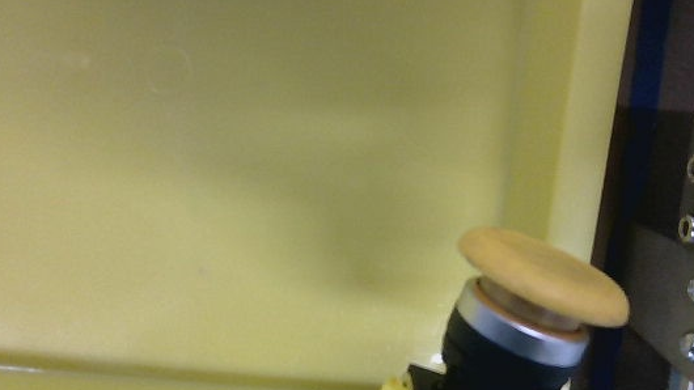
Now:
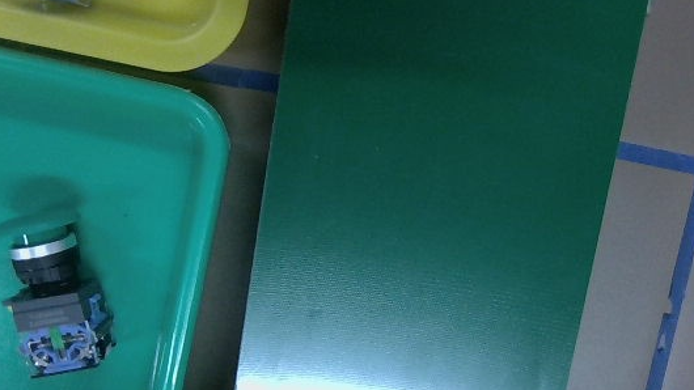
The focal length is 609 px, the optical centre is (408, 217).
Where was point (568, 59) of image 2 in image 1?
out of view
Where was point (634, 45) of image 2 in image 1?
out of view
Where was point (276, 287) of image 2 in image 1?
out of view
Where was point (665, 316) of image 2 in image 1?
out of view
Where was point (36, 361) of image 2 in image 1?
out of view
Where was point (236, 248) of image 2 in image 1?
out of view
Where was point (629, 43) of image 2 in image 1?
out of view
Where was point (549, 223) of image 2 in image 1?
out of view
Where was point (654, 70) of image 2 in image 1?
out of view
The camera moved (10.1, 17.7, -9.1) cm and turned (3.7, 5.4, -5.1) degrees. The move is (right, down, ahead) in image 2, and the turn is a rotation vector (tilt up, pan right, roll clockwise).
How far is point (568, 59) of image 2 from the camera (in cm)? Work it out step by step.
Same point in image 1: out of view, so can't triangulate
Estimated depth ≈ 26.5 cm
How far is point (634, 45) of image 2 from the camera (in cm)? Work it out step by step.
Same point in image 1: out of view, so can't triangulate
Estimated depth ≈ 26.6 cm
